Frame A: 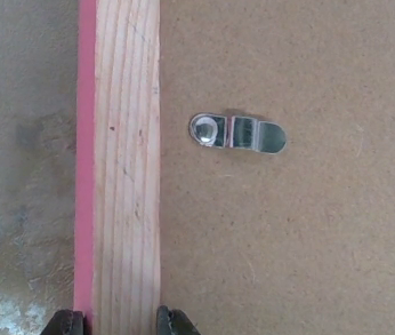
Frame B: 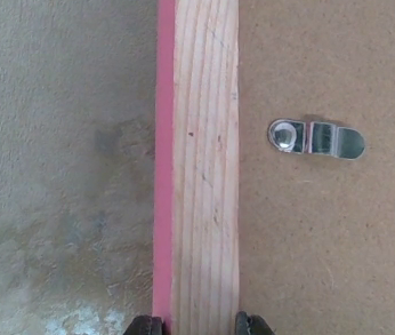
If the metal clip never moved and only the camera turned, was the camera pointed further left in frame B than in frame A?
yes
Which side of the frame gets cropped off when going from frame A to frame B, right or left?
right
